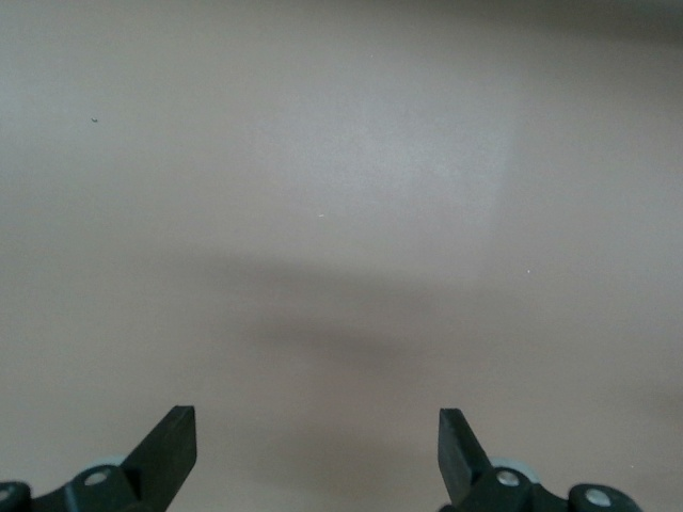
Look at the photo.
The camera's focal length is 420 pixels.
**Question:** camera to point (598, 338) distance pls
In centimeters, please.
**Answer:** 53.5 centimeters.

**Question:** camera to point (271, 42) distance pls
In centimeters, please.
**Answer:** 49.6 centimeters.

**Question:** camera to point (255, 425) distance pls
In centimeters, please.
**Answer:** 56.9 centimeters.

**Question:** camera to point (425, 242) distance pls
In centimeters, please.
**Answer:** 52.4 centimeters.

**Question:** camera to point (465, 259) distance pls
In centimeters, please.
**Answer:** 52.6 centimeters.

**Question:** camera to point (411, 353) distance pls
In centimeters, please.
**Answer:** 54.6 centimeters.

